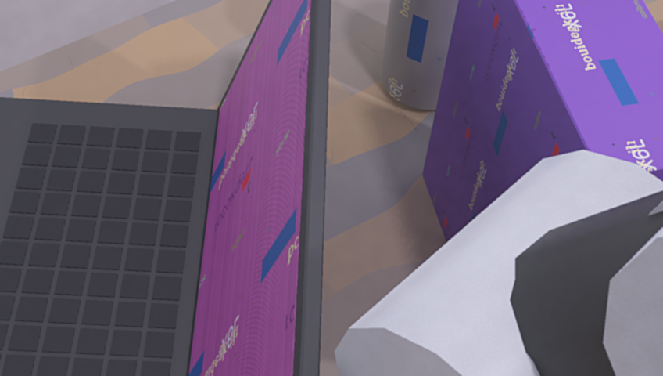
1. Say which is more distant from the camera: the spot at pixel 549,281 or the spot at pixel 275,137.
The spot at pixel 275,137
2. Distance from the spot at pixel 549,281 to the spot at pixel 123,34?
0.507 meters
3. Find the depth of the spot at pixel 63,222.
0.641 meters
